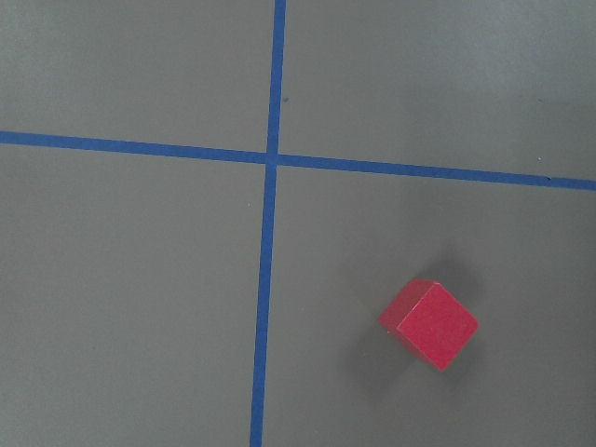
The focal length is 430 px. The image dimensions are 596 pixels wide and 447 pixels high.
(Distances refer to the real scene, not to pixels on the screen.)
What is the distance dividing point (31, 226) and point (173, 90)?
0.539 ft

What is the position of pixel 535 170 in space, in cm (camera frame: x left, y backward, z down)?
(-22.9, -41.6, -5.2)

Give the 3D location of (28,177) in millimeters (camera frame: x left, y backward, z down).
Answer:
(224, -358, -40)

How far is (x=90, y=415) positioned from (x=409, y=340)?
263 mm

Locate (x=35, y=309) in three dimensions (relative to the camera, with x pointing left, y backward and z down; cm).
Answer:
(21.3, -35.1, 6.9)

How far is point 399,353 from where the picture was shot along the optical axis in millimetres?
386

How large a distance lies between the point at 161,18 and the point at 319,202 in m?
0.215

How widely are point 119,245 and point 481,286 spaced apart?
324mm

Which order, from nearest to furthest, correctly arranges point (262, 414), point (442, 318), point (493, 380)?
1. point (442, 318)
2. point (262, 414)
3. point (493, 380)

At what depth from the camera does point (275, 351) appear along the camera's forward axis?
1.220ft

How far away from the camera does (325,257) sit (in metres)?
0.384

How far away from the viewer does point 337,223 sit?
1.271 feet

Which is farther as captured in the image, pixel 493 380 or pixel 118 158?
pixel 493 380

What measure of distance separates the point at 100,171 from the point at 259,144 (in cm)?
13.7

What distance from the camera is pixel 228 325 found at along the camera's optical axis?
14.51 inches

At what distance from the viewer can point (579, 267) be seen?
1.356 feet

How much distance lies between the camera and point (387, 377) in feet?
1.255

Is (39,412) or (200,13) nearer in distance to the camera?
(39,412)

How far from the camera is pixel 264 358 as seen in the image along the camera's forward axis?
0.370m

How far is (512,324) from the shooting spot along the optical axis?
40.1 centimetres

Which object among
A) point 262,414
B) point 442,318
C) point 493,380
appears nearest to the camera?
point 442,318

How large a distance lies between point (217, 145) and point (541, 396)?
0.375 metres

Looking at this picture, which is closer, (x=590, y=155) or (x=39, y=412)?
(x=39, y=412)
